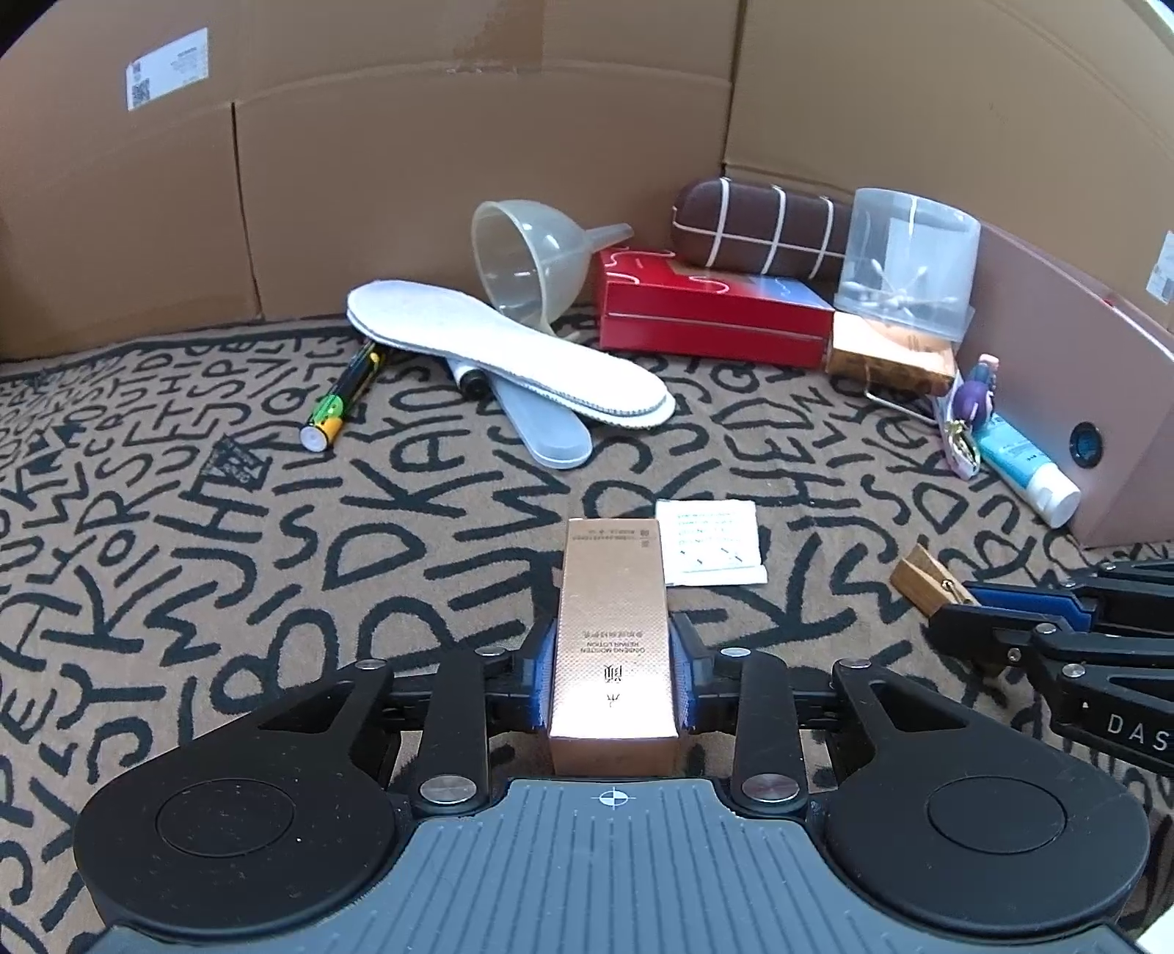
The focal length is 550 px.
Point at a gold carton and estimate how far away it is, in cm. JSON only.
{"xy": [613, 717], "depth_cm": 11.1}
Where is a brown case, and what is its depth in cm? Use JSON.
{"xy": [727, 227], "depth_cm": 31.1}
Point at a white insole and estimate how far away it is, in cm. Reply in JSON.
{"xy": [409, 316], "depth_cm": 30.7}
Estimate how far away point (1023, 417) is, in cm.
27.4
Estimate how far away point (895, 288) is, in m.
0.294
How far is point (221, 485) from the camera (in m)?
0.211
